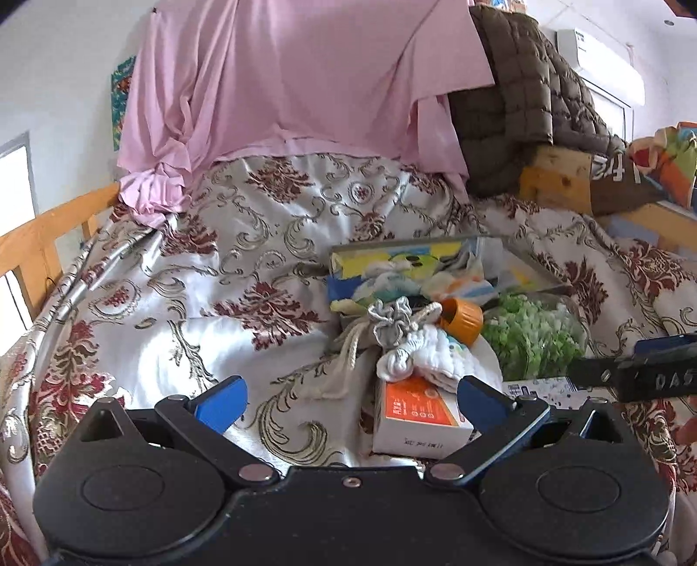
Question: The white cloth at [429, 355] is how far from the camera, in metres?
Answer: 0.278 m

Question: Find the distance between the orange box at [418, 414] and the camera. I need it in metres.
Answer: 0.248 m

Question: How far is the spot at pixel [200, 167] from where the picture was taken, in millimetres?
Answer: 841 mm

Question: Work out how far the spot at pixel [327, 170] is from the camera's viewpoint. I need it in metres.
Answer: 0.768 m

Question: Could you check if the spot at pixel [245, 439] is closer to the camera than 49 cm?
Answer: yes

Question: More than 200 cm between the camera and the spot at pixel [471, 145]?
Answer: no

